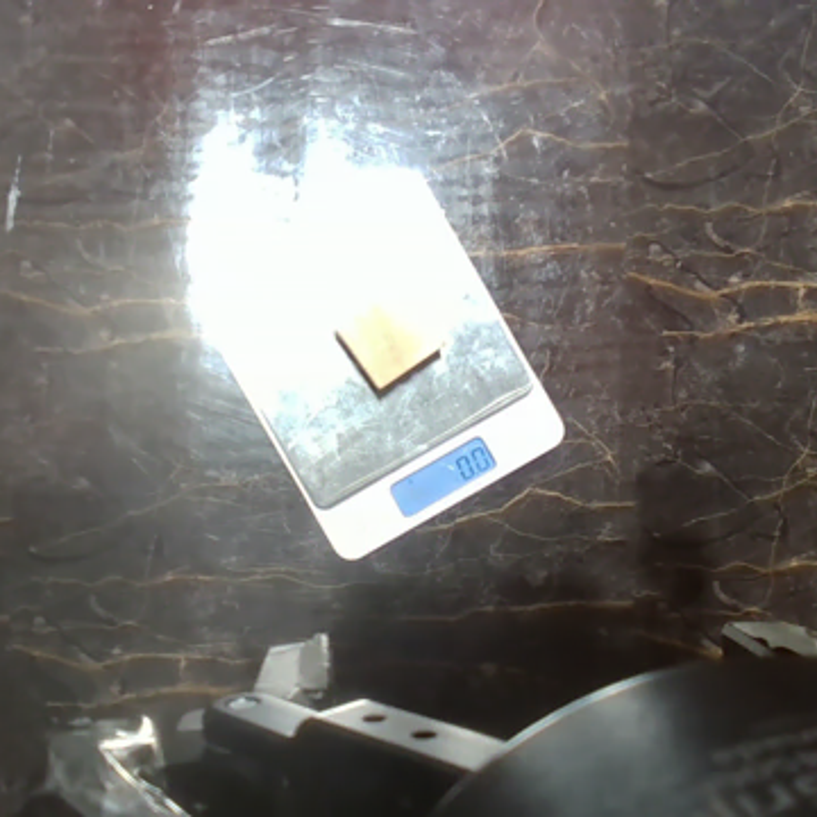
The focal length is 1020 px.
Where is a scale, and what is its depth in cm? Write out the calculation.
Pixel: (323, 241)
Endpoints: (242, 132), (454, 502)
Size in the image = sqrt((454 - 242)^2 + (502 - 132)^2) = 426 px
Actual size: about 17.4 cm
Distance from the camera = focal length * actual size / size in the image = 1020 * 17.4 / 426 = 41.7 cm
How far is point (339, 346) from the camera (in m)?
0.417
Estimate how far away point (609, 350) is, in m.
0.421
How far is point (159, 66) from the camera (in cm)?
42.1
